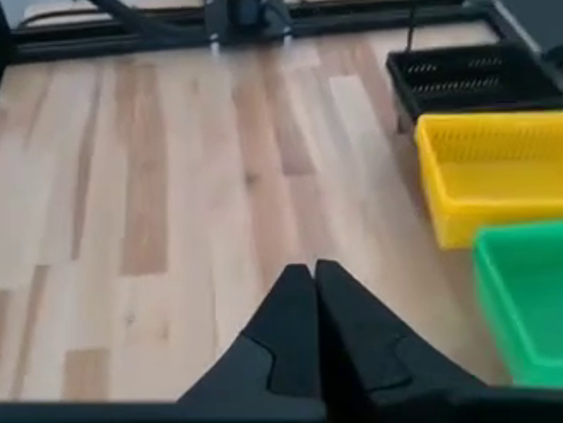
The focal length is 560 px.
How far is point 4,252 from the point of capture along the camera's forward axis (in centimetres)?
56.4

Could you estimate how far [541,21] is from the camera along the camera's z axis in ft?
8.194

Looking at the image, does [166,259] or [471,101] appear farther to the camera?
[471,101]

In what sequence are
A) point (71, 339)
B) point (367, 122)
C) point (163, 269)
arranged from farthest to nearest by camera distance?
point (367, 122)
point (163, 269)
point (71, 339)

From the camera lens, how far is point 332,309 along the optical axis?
0.277 ft

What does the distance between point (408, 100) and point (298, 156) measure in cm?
15.5

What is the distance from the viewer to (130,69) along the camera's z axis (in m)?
0.789

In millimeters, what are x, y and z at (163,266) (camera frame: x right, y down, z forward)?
(-119, 54, 553)

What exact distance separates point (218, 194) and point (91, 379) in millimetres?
238

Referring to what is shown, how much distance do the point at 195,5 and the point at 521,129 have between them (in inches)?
22.71

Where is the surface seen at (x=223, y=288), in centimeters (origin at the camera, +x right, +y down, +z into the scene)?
(-5.7, 7.4, 53.6)

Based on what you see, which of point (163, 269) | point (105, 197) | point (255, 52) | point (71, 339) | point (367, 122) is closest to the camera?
point (71, 339)

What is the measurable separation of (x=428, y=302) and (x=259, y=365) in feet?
1.595

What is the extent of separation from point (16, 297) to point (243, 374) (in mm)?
532

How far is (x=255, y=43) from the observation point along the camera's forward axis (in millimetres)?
833

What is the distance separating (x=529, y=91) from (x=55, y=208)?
0.533 meters

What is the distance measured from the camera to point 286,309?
8.3 centimetres

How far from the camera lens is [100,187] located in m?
0.627

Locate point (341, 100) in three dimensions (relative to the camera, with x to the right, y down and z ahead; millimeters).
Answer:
(78, -148, 736)

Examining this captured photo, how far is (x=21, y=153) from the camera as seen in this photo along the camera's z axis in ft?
2.184

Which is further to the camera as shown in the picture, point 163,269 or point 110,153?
point 110,153

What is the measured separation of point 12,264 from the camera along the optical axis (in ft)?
1.817
